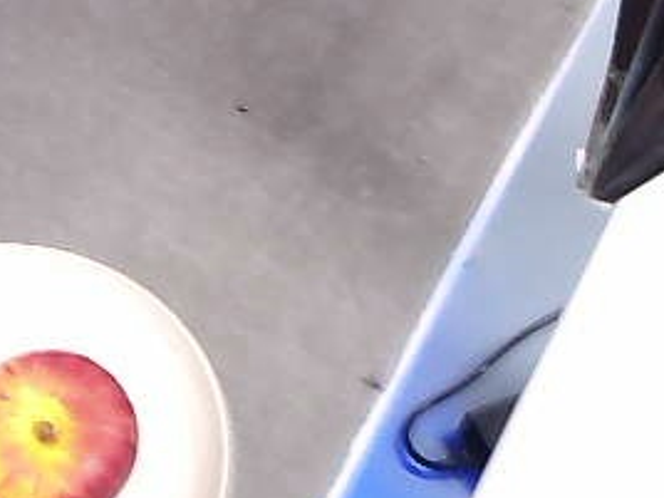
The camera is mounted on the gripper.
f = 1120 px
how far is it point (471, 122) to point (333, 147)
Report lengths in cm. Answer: Around 7.2 cm, point to point.
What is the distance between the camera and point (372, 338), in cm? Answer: Depth: 52.1 cm.
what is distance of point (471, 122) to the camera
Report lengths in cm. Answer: I'd estimate 59.3 cm.
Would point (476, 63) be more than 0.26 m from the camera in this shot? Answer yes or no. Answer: Yes
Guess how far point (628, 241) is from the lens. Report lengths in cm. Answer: It's roughly 55.1 cm from the lens.
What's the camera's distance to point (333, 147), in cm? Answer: 57.7 cm.
